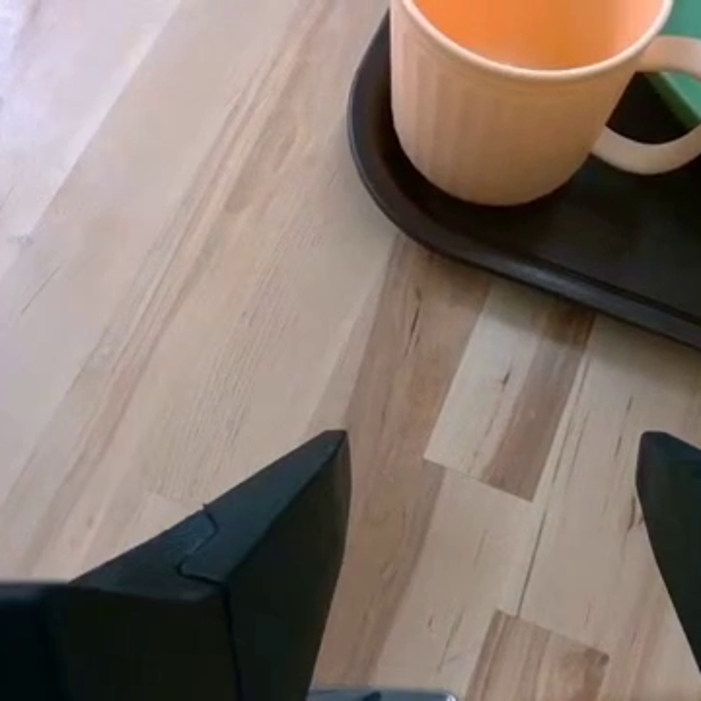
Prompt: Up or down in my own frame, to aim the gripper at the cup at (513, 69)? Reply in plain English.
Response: The gripper should go up.

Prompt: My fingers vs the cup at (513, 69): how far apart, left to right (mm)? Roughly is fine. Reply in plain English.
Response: 8 mm to the right or so.

